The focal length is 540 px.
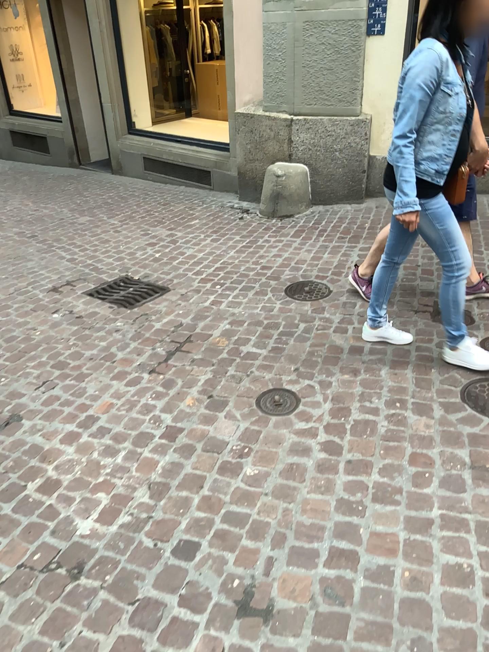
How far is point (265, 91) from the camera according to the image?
471 cm

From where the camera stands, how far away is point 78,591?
1.67 metres

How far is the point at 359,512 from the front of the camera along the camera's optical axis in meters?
1.86

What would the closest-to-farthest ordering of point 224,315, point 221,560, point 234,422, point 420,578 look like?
point 420,578
point 221,560
point 234,422
point 224,315

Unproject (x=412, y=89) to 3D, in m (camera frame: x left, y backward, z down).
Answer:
(-0.64, -2.05, -0.87)

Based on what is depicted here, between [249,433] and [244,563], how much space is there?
0.64 m

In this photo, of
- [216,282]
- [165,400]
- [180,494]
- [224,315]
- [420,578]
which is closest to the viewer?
[420,578]

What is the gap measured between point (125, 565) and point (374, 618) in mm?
781

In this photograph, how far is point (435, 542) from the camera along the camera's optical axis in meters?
1.72

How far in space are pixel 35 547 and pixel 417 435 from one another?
58.0 inches

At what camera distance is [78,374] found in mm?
2797

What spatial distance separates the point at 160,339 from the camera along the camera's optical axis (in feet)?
10.1

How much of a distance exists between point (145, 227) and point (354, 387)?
302 centimetres

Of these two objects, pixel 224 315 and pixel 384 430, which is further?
pixel 224 315

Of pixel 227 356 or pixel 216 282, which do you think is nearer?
pixel 227 356

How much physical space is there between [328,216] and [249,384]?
95.8 inches

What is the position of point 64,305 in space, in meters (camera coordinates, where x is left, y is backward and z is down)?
(1.18, -3.57, -0.09)

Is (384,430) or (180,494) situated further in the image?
(384,430)

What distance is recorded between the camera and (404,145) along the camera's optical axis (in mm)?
2131

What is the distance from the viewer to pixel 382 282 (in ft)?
9.00

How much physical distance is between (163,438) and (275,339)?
3.01 feet

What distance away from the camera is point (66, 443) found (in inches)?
91.0

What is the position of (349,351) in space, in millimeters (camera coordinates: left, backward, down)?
(-538, -2766, 166)
